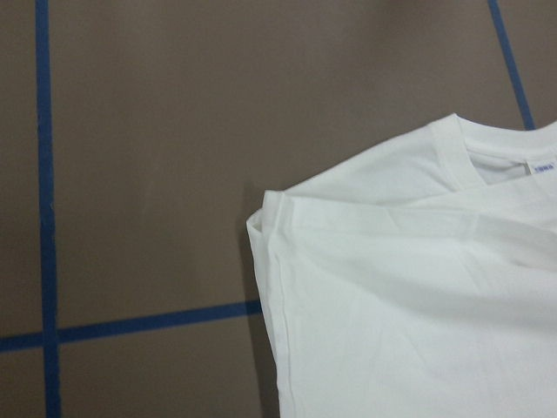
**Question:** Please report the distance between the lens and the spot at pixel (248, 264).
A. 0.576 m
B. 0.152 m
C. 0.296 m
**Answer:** C. 0.296 m

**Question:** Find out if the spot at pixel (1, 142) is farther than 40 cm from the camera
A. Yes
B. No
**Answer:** B. No

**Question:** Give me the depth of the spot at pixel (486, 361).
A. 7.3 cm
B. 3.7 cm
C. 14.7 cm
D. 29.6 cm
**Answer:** D. 29.6 cm

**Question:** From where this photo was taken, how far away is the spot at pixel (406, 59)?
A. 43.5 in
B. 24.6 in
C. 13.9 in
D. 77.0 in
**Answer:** C. 13.9 in

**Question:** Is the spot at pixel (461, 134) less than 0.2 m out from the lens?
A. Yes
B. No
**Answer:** B. No

